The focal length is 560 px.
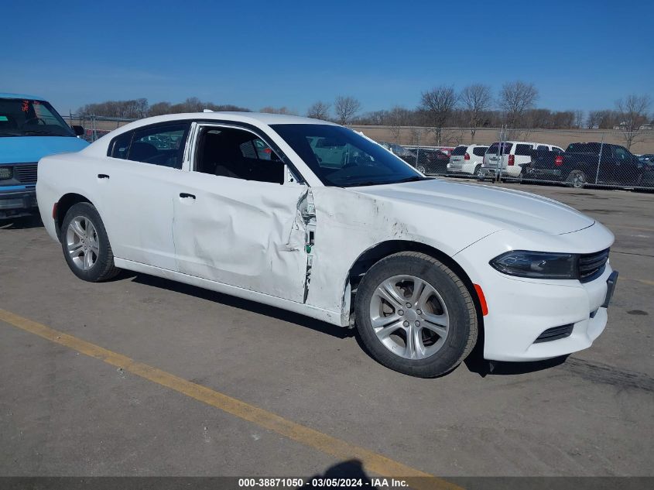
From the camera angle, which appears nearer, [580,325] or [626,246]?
[580,325]

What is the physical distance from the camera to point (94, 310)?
4898 mm

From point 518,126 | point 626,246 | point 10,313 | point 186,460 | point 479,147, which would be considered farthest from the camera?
point 518,126

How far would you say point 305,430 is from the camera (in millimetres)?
3059

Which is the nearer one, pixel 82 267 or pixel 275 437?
pixel 275 437

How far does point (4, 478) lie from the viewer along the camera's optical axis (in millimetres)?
2609

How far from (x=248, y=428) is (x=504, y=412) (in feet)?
4.83

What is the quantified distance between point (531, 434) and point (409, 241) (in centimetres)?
131

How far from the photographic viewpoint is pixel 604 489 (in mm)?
2596

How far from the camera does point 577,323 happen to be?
11.2ft

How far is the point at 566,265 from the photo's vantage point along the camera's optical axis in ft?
11.0

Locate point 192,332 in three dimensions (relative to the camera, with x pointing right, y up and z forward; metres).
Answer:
(-1.05, -0.68, 4.42)

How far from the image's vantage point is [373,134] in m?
48.2

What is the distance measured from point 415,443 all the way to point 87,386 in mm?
2024

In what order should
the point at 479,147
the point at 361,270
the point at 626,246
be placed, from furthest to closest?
the point at 479,147 > the point at 626,246 > the point at 361,270

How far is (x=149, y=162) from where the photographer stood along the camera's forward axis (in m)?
5.00

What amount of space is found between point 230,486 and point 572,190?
61.9 ft

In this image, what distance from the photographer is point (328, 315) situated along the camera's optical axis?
3.90 metres

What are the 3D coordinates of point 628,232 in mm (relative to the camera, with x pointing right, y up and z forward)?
(5170, 213, 9688)

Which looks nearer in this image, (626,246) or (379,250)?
(379,250)

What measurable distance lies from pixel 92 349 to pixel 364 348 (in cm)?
197

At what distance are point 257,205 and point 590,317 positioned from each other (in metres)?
2.39

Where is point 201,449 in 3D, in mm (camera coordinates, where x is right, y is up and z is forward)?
(-634, -1033, 2852)
